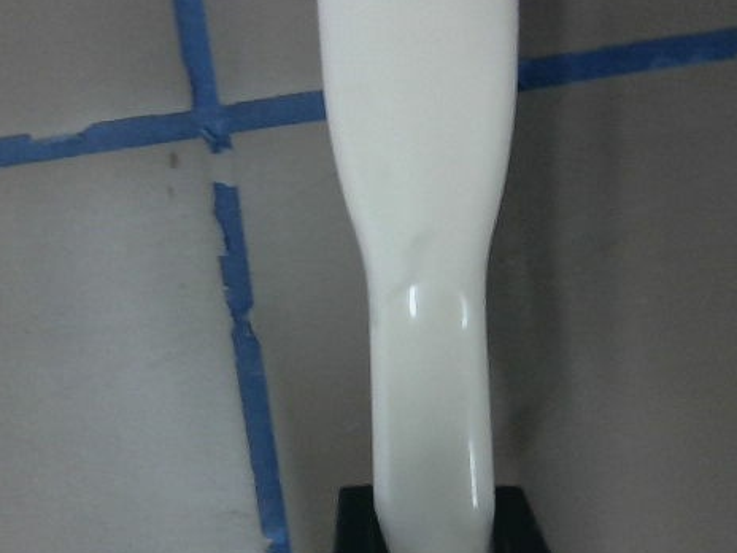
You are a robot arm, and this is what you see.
Between pixel (515, 255) and pixel (428, 196), the one closer to the camera is pixel (428, 196).
Looking through the camera, pixel (294, 3) is about 9.7 inches away.
The z-distance from the camera to pixel (305, 493) is 10.9 inches.
From the lens, pixel (598, 531) is about 10.9 inches away.
